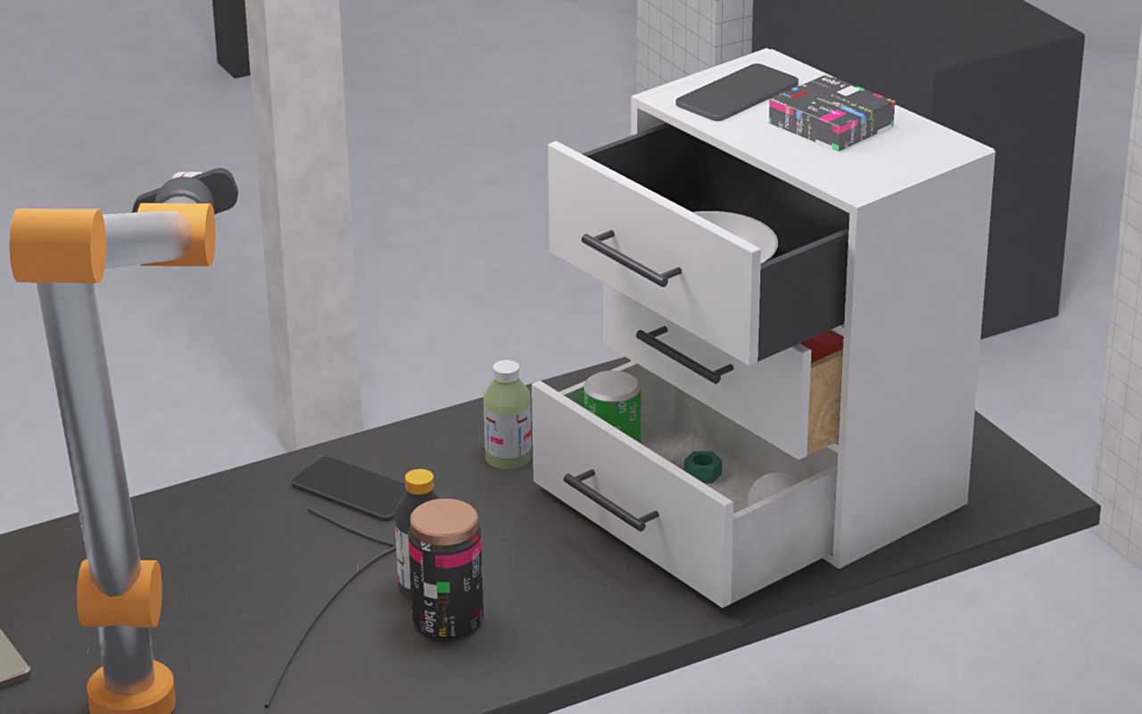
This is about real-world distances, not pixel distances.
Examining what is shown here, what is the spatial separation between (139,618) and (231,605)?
0.260 meters

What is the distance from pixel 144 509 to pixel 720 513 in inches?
27.58

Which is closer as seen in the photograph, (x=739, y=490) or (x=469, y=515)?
(x=469, y=515)

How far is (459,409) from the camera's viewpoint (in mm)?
3265

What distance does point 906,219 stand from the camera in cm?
279.5

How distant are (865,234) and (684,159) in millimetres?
341

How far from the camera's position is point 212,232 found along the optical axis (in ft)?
9.297

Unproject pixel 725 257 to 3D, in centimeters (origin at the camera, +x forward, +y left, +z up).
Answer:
(271.7, -15.8, 10.2)

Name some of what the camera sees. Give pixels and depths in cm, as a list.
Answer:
- bottle (507, 418): 311.0 cm
- box (831, 112): 286.4 cm

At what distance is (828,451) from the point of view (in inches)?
117.56

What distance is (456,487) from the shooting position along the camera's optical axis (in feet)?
10.208

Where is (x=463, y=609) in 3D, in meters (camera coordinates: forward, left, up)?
(2.835, 0.115, -0.269)

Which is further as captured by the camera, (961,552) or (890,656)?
(890,656)

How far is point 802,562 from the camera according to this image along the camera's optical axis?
2.942 m

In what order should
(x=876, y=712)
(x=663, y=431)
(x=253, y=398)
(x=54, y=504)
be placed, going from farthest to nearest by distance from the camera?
(x=253, y=398) > (x=54, y=504) > (x=876, y=712) > (x=663, y=431)

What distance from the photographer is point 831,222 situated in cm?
289.7

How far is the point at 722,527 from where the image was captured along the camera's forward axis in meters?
2.829

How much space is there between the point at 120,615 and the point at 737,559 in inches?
26.16
